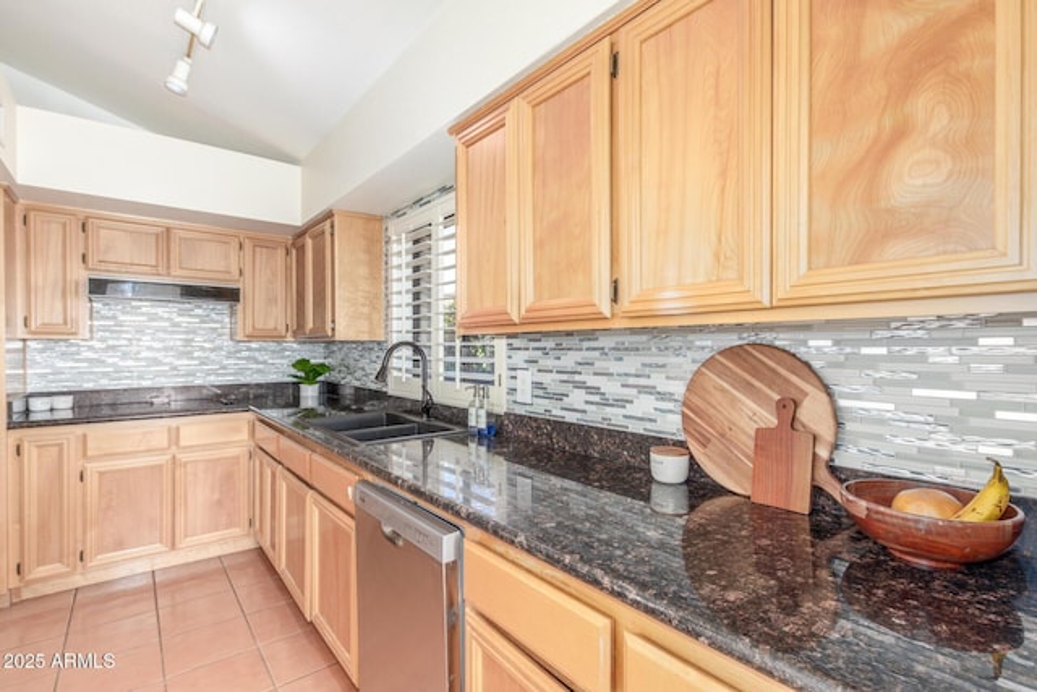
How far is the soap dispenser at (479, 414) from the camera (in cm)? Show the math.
Edges: (479, 384), (479, 437)
Physical size ≈ 21.7 cm
Apparent size = 437 − 384 = 53 px
Focal length ≈ 490 px
Distance = focal length × physical size ÷ apparent size = 490 × 21.7 ÷ 53 = 200.6 cm
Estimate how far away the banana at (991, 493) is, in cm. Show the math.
Edges: (998, 461), (960, 520)
Physical size ≈ 11.3 cm
Apparent size = √((998 − 960)² + (520 − 461)²) = 70 px
Distance = focal length × physical size ÷ apparent size = 490 × 11.3 ÷ 70 = 79.1 cm
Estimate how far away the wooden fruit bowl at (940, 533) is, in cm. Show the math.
Edges: (841, 503), (1023, 530)
Physical size ≈ 29.7 cm
Apparent size = √((1023 − 841)² + (530 − 503)²) = 184 px
Distance = focal length × physical size ÷ apparent size = 490 × 29.7 ÷ 184 = 79.1 cm
